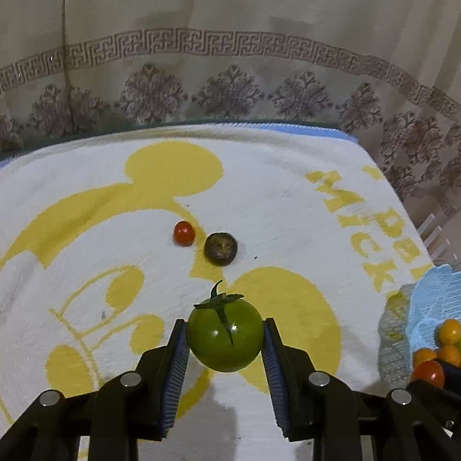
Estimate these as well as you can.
### If paper is unrolled rightward across the image from beyond both, which of the green tomato at (226, 339) or the red tomato at (428, 373) vanishes under it second?
The red tomato

### To push the green tomato at (226, 339) toward the red tomato at (428, 373), which side of the green tomato at (226, 339) does my hand go on, left or right, from the camera's view?
Left

### If air were blown at the basket at (448, 300) from the outside inward toward the photo's middle, which way would the basket at (448, 300) be pushed, left or right?
Left

